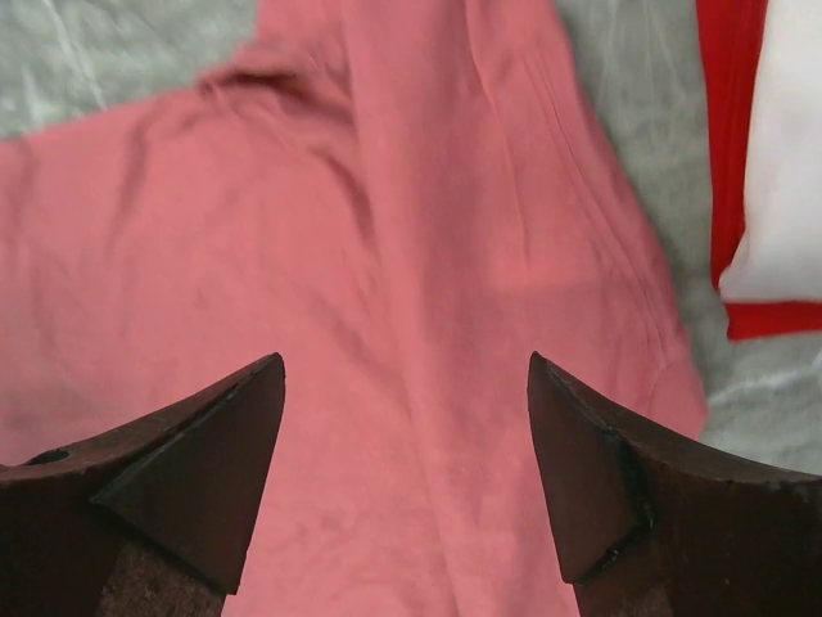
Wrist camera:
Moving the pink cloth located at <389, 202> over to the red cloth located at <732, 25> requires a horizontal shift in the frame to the right.
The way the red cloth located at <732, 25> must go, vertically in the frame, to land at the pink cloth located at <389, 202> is down.
